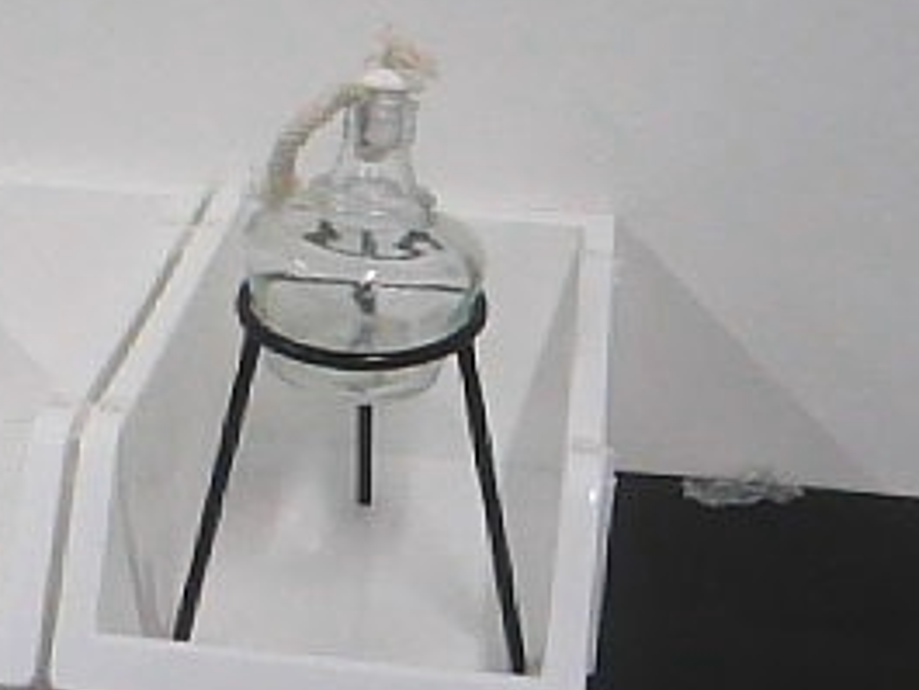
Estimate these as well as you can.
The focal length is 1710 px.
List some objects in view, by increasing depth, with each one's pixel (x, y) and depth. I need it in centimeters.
- glass alcohol burner: [355, 258], 52.7 cm
- black metal tripod stand: [258, 338], 53.5 cm

